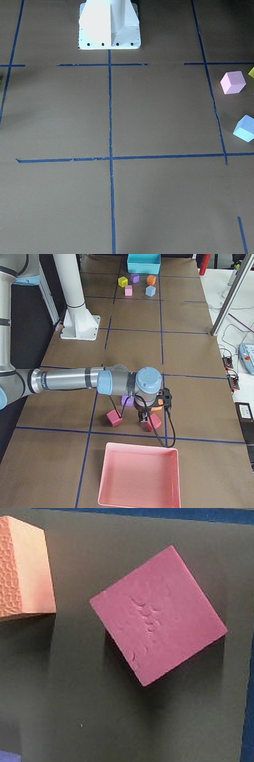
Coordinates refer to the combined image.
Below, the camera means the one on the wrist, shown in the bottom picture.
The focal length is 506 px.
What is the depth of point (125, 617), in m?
0.300
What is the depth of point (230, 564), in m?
0.348
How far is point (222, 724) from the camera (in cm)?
35.2
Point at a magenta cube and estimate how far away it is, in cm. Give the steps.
Pixel: (158, 614)
Opposite edges: (129, 572), (187, 660)
Span in the image = sqrt((187 - 129)^2 + (660 - 572)^2) = 105 px
Actual span ≈ 6.2 cm
Depth = focal length * actual span / span in the image = 506 * 6.2 / 105 = 29.9 cm
